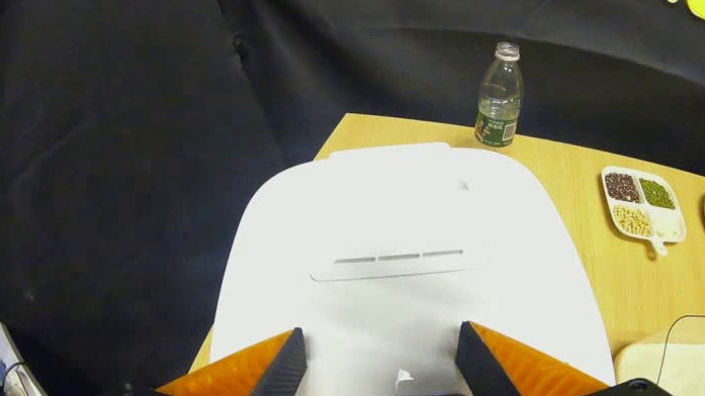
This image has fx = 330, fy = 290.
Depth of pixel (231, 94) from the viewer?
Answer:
60.7 centimetres
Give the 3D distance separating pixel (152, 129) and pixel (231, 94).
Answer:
18.4 centimetres
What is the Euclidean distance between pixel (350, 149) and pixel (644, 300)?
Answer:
50.1 centimetres
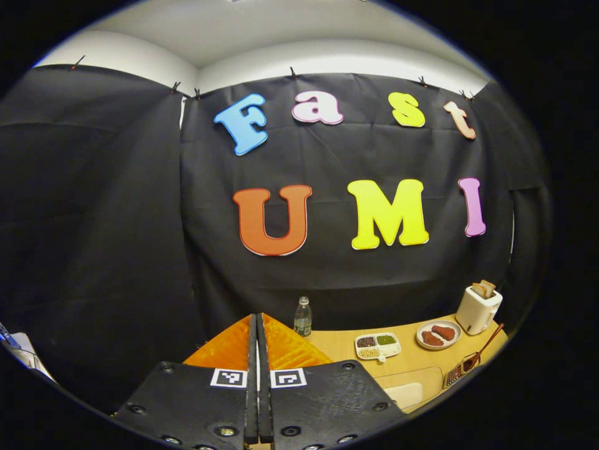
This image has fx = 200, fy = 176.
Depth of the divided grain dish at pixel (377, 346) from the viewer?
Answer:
47.8 centimetres
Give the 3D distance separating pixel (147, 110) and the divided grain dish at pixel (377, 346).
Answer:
130.4 centimetres
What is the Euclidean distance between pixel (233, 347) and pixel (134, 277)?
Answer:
69.9 centimetres
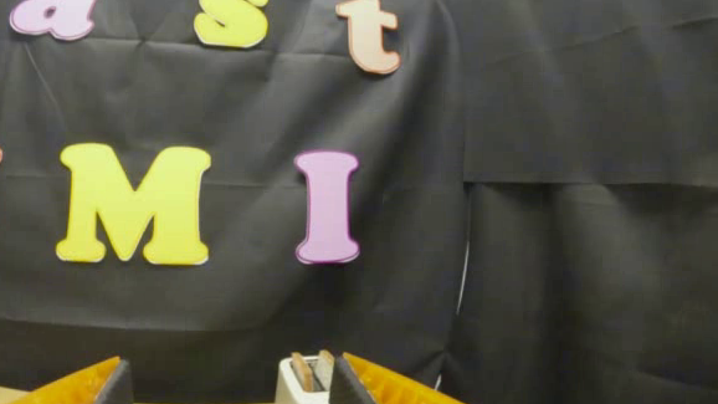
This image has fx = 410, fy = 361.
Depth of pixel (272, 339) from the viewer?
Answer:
95.8 centimetres
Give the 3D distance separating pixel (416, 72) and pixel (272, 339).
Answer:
99.4 centimetres
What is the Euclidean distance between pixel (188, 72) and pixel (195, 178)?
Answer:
31.0 centimetres
